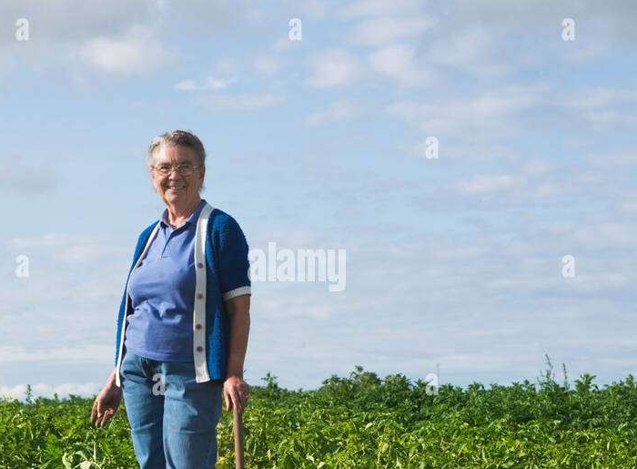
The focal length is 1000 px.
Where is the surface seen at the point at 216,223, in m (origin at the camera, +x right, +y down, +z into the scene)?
(-0.54, -0.06, 5.22)

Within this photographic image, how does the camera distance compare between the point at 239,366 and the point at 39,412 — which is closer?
the point at 239,366

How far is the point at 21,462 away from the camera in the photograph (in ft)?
20.8

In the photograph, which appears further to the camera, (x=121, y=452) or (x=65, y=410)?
(x=65, y=410)

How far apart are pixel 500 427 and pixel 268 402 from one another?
372 cm

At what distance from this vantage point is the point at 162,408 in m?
5.26

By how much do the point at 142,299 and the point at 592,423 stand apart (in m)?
6.12

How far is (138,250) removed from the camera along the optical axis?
5.56m

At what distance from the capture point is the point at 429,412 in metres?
11.2

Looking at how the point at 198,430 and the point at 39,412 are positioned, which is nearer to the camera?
the point at 198,430

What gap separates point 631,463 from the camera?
716 centimetres

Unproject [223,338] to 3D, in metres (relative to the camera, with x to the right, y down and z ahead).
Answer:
(-0.49, 0.53, 5.06)

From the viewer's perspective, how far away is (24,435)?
6820 millimetres

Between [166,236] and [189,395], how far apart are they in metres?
0.89

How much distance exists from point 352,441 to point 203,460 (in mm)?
2627

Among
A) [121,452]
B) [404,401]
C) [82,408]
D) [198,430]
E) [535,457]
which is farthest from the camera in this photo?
[404,401]

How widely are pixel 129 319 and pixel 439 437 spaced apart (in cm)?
358

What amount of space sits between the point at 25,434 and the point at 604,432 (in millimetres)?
5087

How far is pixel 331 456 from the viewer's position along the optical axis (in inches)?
268

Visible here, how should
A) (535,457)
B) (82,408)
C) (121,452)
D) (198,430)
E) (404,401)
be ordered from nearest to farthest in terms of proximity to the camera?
1. (198,430)
2. (121,452)
3. (535,457)
4. (82,408)
5. (404,401)

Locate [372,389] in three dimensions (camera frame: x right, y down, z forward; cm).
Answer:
(67, 193, 1235)

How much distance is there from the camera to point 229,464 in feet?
23.4

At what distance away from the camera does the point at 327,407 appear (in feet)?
34.6
